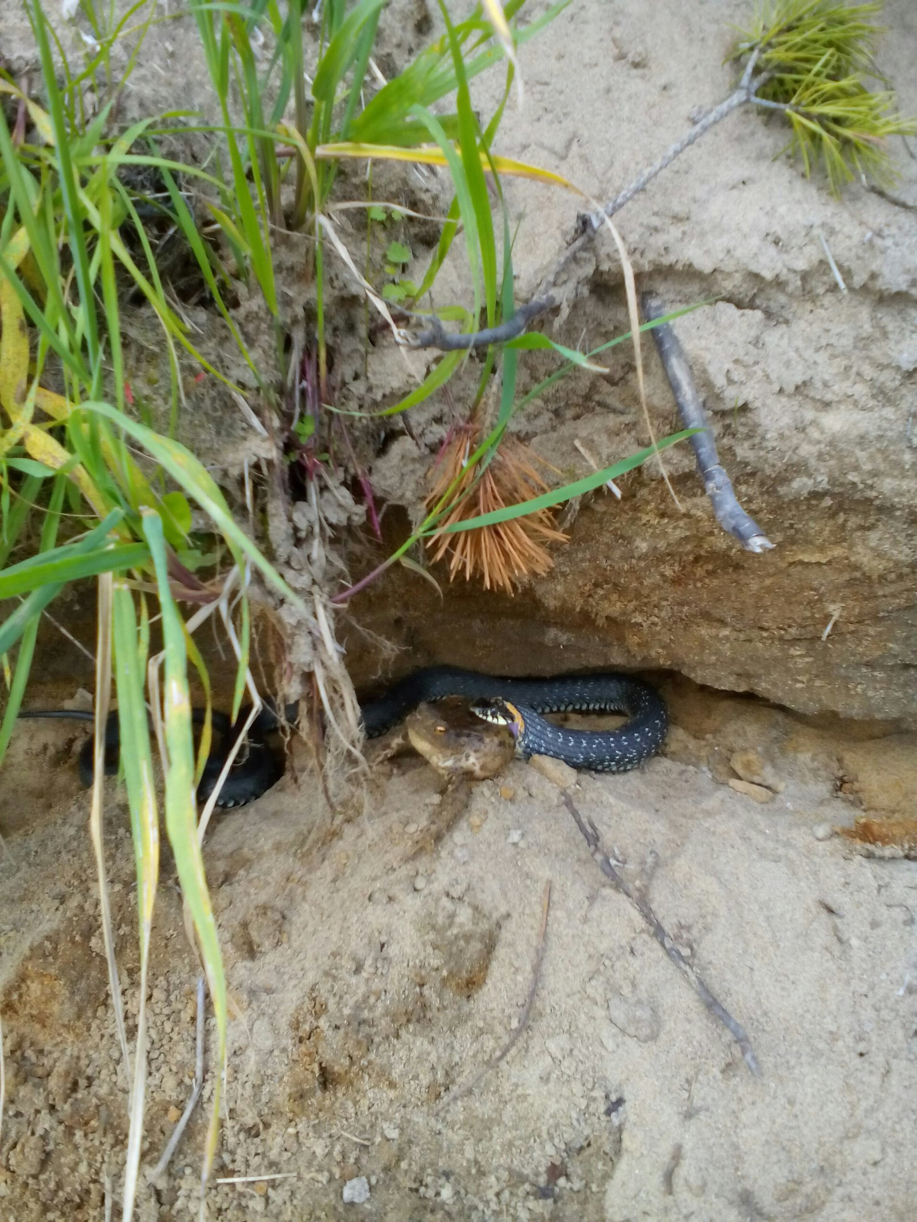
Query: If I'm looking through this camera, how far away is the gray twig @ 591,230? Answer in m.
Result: 0.384 m.
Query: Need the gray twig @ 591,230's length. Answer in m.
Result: 0.191 m.
